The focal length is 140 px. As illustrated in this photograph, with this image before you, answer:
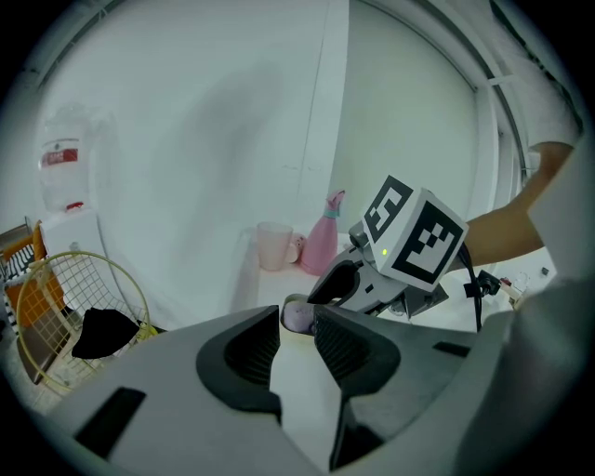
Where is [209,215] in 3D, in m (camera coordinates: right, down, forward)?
(-0.292, -0.074, 0.421)

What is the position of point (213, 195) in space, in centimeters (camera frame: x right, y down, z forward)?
(-26.9, -13.4, 40.2)

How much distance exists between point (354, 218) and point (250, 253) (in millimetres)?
534

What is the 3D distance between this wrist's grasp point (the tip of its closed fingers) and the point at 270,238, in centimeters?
18.1

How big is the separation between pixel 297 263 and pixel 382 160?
2.152 feet

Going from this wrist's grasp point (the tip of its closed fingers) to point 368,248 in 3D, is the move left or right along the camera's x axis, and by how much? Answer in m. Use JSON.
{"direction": "right", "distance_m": 0.065}

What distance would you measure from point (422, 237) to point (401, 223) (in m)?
0.018

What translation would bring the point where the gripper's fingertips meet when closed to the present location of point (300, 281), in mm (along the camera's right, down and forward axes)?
(-1, 42, 188)

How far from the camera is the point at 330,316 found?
0.268 feet

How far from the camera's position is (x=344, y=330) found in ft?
0.216

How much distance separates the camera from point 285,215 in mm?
453

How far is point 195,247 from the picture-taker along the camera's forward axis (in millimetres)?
453

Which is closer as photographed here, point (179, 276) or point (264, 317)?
point (264, 317)

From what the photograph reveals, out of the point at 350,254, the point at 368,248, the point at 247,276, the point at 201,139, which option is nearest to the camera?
the point at 368,248

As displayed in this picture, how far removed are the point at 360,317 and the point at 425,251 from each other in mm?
64

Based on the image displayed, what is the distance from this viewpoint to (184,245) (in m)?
0.445

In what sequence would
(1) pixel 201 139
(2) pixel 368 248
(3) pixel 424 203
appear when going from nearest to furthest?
(3) pixel 424 203 → (2) pixel 368 248 → (1) pixel 201 139

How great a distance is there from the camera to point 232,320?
7.1 centimetres

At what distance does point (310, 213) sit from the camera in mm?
461

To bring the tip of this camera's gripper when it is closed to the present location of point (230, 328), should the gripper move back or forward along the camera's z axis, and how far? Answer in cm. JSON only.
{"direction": "back", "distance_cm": 4.9}

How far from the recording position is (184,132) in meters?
0.315

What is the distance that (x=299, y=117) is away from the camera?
35.2 centimetres

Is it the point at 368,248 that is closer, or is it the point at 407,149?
the point at 368,248

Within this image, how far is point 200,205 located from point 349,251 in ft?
1.531

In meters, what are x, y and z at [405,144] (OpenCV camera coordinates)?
(0.582, -0.501, 0.561)

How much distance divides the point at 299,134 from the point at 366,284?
1.442 feet

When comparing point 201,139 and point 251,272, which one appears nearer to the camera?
point 251,272
